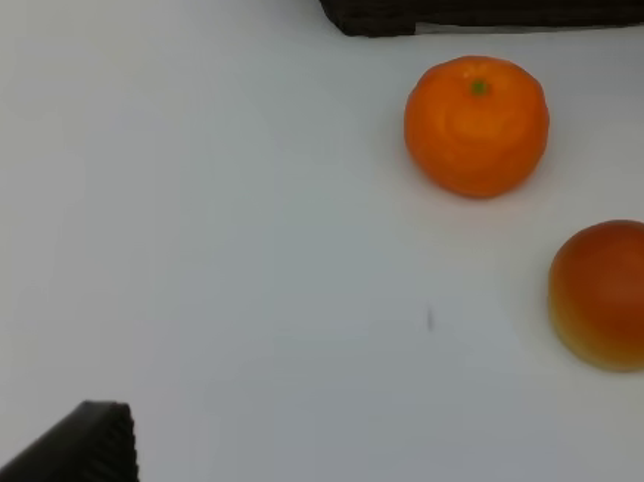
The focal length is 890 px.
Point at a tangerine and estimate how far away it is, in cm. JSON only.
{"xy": [478, 124], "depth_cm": 41.2}
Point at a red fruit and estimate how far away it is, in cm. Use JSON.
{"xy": [625, 295], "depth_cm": 35.5}
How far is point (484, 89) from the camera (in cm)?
42.2
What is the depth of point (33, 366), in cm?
37.7
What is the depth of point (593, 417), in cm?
36.8
